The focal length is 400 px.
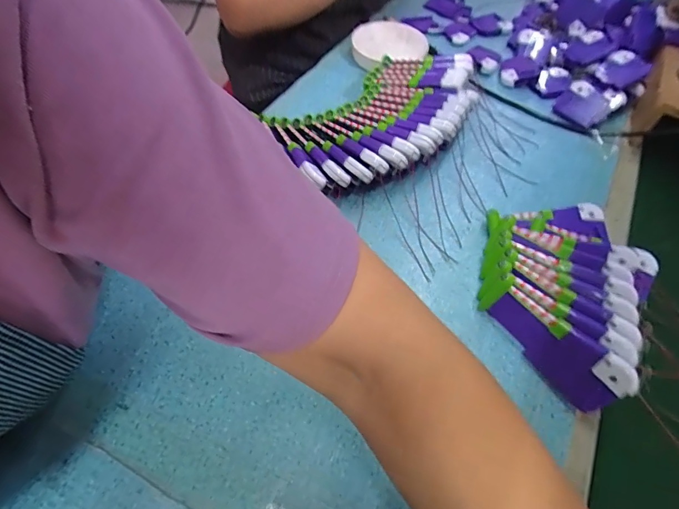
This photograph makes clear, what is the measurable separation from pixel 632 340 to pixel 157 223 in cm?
34.3

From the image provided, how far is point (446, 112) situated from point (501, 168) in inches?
3.83

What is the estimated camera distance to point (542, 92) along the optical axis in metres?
0.584

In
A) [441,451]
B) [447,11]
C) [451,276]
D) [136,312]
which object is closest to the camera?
[441,451]

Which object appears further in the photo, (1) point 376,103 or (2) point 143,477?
(1) point 376,103

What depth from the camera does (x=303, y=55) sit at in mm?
763

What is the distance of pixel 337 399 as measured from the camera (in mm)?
213

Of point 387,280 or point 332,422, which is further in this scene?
point 332,422

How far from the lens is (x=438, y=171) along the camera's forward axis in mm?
461

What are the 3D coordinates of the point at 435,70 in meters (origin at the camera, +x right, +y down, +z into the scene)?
(0.122, -0.235, 0.506)

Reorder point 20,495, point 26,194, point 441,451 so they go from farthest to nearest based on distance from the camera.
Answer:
point 20,495 > point 441,451 > point 26,194

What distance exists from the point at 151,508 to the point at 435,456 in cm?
19.9

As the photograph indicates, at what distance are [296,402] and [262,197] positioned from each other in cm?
20.2

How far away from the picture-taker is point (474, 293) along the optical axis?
14.81 inches

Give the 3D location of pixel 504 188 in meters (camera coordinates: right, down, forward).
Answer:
(0.191, -0.077, 0.460)

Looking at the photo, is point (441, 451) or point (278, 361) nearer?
point (441, 451)

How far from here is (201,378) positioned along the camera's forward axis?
311 millimetres

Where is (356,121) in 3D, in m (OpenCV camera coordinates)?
(0.020, -0.151, 0.452)

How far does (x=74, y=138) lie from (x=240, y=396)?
0.232 m

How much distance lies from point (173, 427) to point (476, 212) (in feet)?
1.158

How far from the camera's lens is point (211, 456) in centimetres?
28.1

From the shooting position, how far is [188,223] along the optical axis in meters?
0.147

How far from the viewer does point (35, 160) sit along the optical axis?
0.125 metres
